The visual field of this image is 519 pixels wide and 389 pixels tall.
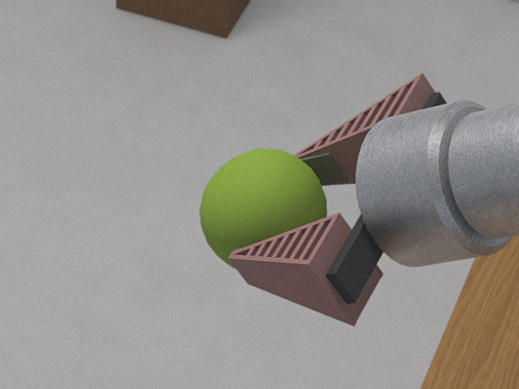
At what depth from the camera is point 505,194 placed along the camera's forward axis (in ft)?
2.601

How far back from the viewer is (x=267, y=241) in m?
0.873

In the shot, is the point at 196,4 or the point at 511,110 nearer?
the point at 511,110

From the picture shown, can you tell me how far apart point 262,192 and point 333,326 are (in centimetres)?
136.7

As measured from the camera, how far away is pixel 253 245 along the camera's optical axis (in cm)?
88.2

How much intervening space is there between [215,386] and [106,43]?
62.8 centimetres

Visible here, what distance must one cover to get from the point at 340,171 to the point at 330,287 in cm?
10.8

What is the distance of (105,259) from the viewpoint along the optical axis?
90.84 inches

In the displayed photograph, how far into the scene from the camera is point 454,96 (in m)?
2.543

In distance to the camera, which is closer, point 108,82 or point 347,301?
point 347,301

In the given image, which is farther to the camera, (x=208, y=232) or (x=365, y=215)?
(x=208, y=232)

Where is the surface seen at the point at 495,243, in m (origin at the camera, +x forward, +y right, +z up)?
(0.832, 0.105, -0.022)

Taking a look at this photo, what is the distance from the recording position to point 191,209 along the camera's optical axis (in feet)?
7.788

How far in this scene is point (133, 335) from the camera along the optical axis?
7.289 ft

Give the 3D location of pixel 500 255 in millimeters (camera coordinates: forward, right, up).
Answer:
(1254, 162, -41)

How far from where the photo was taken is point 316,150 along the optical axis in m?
0.921

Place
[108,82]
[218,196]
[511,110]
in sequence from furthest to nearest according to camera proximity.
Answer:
[108,82] → [218,196] → [511,110]

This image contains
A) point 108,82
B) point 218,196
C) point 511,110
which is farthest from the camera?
point 108,82

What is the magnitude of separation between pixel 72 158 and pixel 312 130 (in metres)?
0.321

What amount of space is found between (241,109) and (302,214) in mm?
1624

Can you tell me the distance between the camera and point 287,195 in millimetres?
889

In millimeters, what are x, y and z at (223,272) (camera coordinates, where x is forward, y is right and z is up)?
(2298, -44, -96)

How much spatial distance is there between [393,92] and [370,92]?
5.379ft
